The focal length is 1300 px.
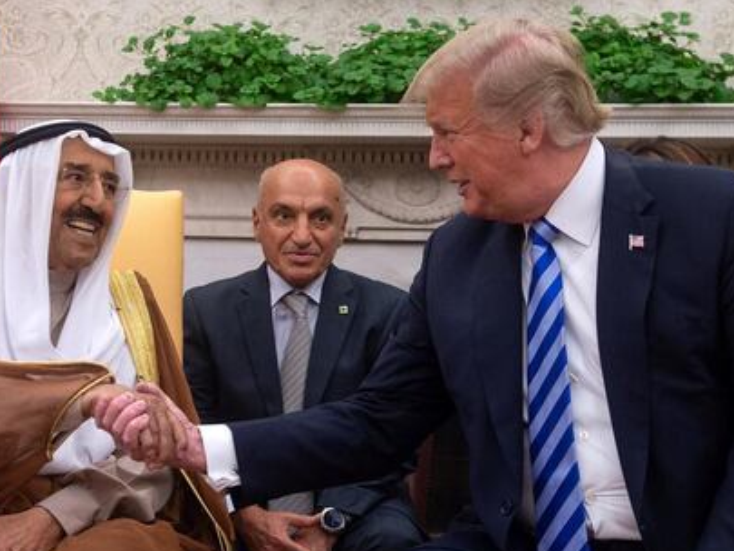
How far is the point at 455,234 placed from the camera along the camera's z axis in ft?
8.23

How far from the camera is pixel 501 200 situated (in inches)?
90.4

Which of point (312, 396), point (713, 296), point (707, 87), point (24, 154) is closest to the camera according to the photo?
point (713, 296)

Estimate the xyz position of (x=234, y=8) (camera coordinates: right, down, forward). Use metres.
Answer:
(-0.53, -1.06, 5.15)

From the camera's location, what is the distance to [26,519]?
95.1 inches

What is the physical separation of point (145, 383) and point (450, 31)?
8.86 feet

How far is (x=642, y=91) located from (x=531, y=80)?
233cm

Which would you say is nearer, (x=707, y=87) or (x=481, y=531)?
(x=481, y=531)

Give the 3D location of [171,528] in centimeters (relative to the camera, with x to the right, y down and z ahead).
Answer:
(-39, 50, 256)

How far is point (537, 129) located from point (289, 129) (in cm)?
242

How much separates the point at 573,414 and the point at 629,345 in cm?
15

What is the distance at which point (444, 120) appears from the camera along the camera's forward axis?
2.29 m

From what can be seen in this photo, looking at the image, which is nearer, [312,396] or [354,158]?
[312,396]

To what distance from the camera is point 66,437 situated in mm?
2519

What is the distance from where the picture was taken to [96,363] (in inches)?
97.5

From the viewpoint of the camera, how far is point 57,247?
9.18ft

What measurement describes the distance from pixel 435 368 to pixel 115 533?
0.68m

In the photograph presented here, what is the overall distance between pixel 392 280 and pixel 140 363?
6.69 ft

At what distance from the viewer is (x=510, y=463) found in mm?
2243

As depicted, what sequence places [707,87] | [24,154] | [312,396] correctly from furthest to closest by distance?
[707,87] → [312,396] → [24,154]

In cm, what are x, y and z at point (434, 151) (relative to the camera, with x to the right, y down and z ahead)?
(12, -22, 235)

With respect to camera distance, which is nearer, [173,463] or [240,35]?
[173,463]

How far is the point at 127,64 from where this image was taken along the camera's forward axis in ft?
17.0
